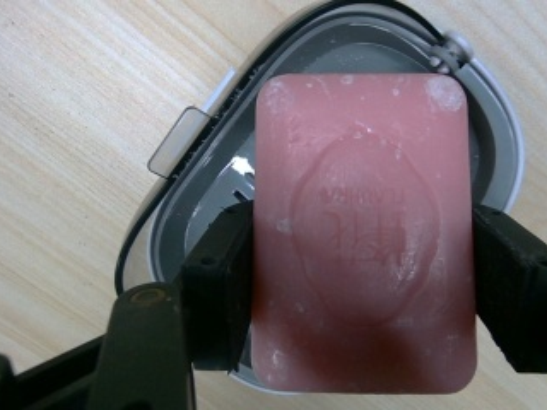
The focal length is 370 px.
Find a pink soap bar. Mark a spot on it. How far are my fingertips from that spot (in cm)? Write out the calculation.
Where the fingertips would meet: pixel (355, 226), depth ≈ 11.2 cm
Pink soap bar: pixel (363, 318), depth ≈ 8.4 cm
Forward = object depth − fingertip depth = 8.4 − 11.2 = -2.8 cm
Right of the fingertips ≈ 0.0 cm
Down from the fingertips ≈ 1.9 cm
Total distance = √(forward² + right² + down²) = √((-2.8)² + 0.0² + 1.9²) = 3.4 cm
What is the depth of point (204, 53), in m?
0.146
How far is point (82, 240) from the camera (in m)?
0.172
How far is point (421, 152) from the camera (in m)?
0.083
